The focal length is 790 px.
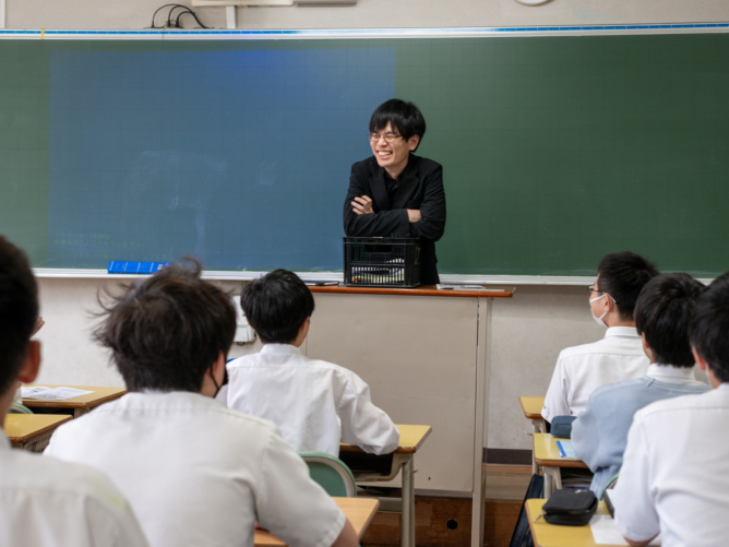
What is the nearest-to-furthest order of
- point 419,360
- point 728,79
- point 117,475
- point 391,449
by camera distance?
point 117,475 → point 391,449 → point 419,360 → point 728,79

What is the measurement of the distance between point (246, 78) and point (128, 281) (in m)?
1.33

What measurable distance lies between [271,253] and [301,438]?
2.26 m

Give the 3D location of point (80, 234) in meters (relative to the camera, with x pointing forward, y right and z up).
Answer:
(4.54, -1.64, 0.23)

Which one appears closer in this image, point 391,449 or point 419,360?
point 391,449

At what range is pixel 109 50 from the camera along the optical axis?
450 centimetres

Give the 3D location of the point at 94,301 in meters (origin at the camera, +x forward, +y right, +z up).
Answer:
(4.81, -1.65, -0.17)

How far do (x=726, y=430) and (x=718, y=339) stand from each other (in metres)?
0.16

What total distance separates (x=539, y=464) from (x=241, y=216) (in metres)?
2.72

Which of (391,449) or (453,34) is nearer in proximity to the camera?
(391,449)

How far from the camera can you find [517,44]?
14.0 ft

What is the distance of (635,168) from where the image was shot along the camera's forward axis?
4.19m

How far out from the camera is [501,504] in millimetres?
3442

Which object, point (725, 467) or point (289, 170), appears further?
point (289, 170)

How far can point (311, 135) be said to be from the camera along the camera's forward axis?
14.5 ft

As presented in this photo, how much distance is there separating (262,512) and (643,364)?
1.72m

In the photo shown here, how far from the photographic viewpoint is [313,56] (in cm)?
439

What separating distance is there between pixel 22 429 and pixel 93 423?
1300 mm

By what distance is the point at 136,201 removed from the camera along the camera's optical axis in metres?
4.51

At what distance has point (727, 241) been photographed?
4.13 meters

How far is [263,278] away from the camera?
2447mm

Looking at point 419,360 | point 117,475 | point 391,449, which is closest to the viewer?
point 117,475

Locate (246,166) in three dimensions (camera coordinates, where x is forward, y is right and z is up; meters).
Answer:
(4.45, -0.67, 0.61)
